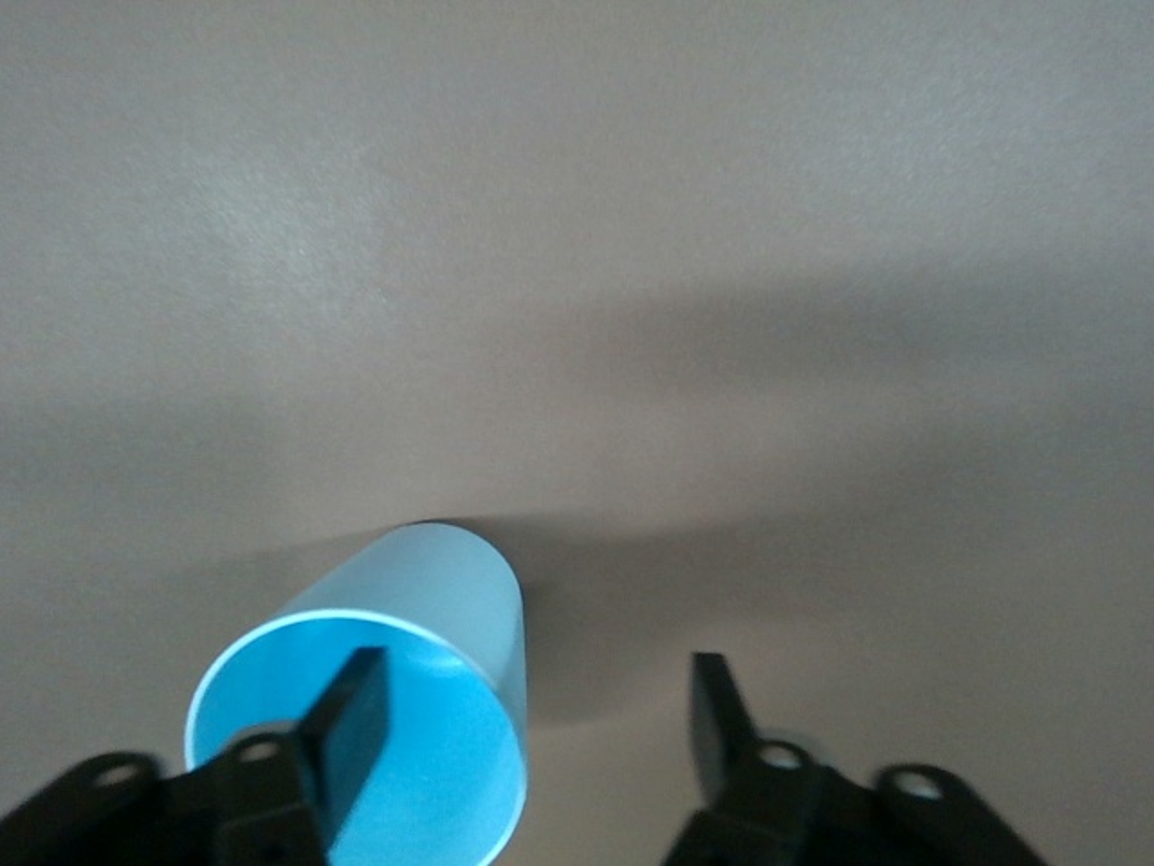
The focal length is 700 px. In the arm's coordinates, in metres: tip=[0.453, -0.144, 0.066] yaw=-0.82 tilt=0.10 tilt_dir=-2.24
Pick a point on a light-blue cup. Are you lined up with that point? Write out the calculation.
Light-blue cup: pixel (435, 598)
Where the gripper would land: (548, 587)
Offset right in the picture ≈ -0.024 m
Offset up in the picture ≈ 0.025 m
Picture right, in the arm's axes = (cos(yaw), sin(yaw)) = (cos(-0.82), sin(-0.82)) = (0.682, -0.731)
Picture up, in the arm's axes = (-sin(yaw), cos(yaw)) = (0.731, 0.682)
Move = offset right × picture right + offset up × picture up = -0.024 × (0.682, -0.731) + 0.025 × (0.731, 0.682) = (0.002, 0.035) m
Target = tip + move = (0.453, -0.144) + (0.002, 0.035) = (0.455, -0.109) m
Distance to move = √(0.002² + 0.035²) = 0.035 m
Lined up (within 0.02 m)? 0.035 ≥ 0.02, so no
